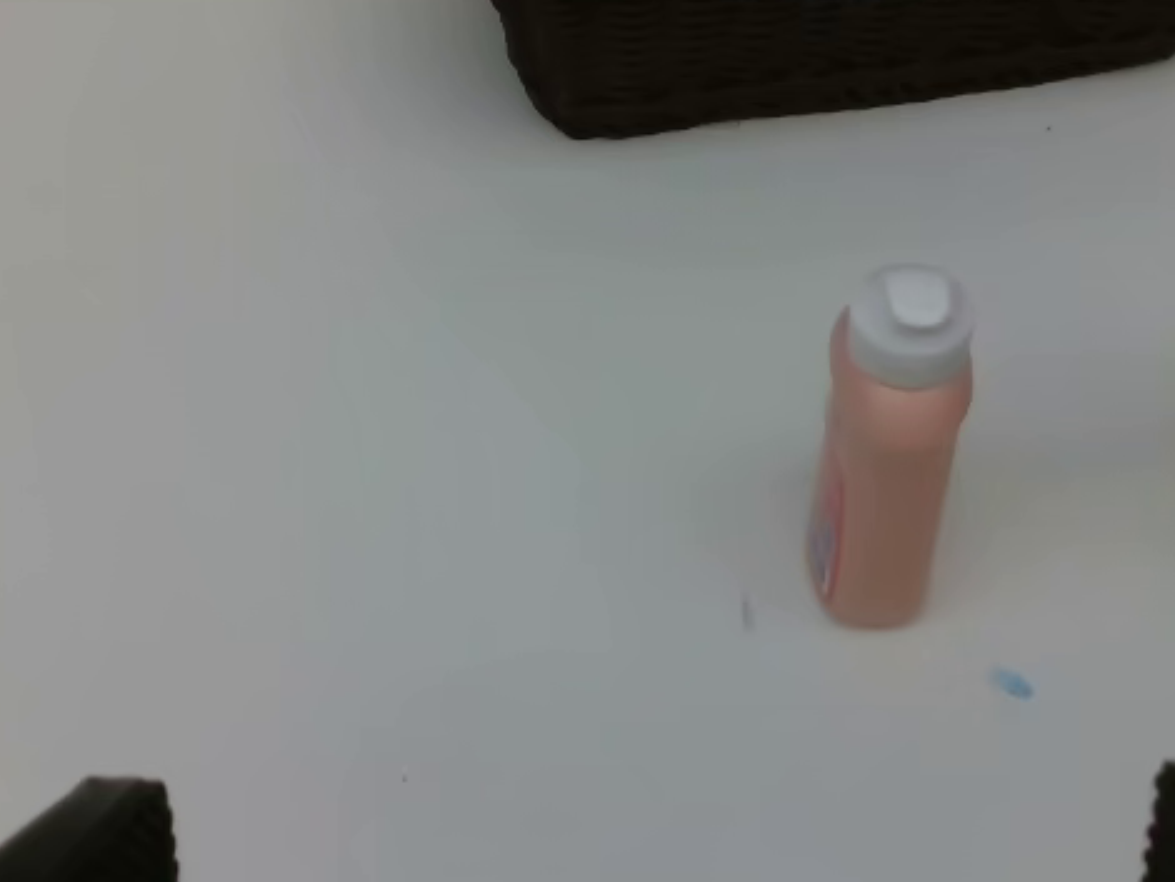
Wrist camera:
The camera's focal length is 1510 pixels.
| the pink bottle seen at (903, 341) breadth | 3 cm |
